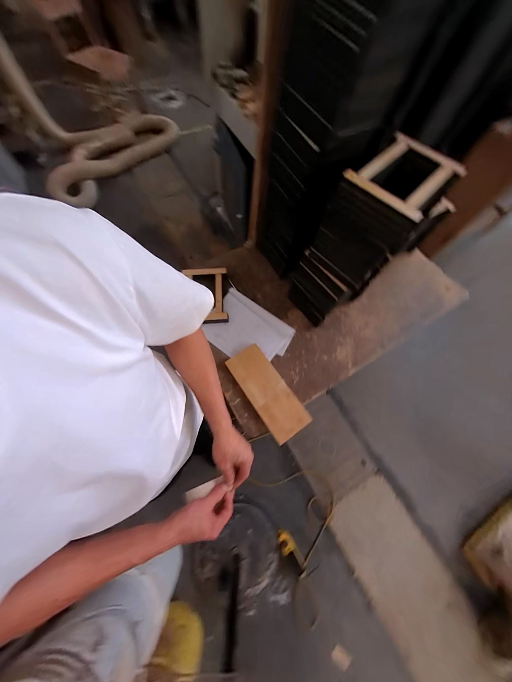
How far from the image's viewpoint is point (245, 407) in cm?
74.3

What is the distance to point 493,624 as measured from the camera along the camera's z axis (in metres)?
1.086

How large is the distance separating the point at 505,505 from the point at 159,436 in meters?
2.237

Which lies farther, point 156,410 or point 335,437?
point 335,437

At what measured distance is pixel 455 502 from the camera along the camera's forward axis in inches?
55.46

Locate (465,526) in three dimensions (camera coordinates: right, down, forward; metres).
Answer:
(1.295, 1.149, 1.347)

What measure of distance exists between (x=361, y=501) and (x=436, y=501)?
482 mm

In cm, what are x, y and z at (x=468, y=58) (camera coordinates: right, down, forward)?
(54.5, -72.6, 55.8)

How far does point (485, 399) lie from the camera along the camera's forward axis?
5.510 feet

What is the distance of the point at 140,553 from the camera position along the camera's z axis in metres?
0.361

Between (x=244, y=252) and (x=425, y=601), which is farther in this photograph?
(x=425, y=601)

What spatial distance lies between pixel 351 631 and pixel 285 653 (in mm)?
326

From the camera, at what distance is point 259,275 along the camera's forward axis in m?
0.954

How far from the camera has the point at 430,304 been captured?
92.2 centimetres

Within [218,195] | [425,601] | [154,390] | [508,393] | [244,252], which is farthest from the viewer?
[218,195]

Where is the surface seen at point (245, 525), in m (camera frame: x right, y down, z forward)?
(-0.056, 1.006, 1.186)

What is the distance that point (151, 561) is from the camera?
2.888 feet

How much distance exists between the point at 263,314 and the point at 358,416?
1.383 m

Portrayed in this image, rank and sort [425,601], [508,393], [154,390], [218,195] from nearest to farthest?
[154,390]
[425,601]
[508,393]
[218,195]

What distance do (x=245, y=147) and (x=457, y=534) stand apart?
2.673 metres

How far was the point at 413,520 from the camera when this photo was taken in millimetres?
1302

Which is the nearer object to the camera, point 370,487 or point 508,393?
point 370,487

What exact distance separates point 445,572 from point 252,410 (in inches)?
62.07
